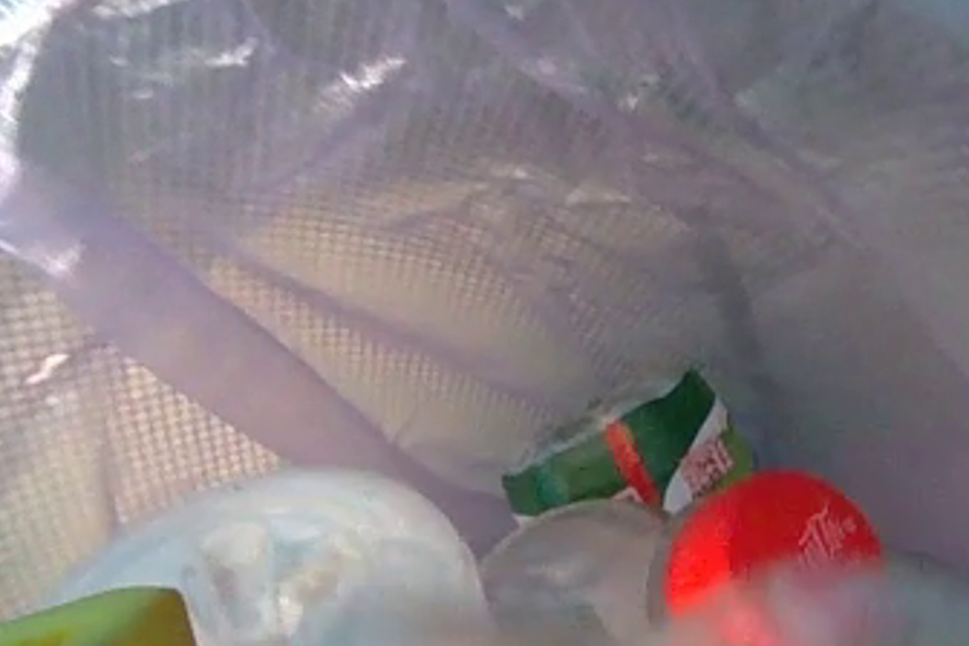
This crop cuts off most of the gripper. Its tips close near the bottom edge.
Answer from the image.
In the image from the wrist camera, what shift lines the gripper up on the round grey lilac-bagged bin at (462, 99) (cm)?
3.1 cm to the left / 0.1 cm up
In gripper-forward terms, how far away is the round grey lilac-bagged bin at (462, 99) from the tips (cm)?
12.9 cm
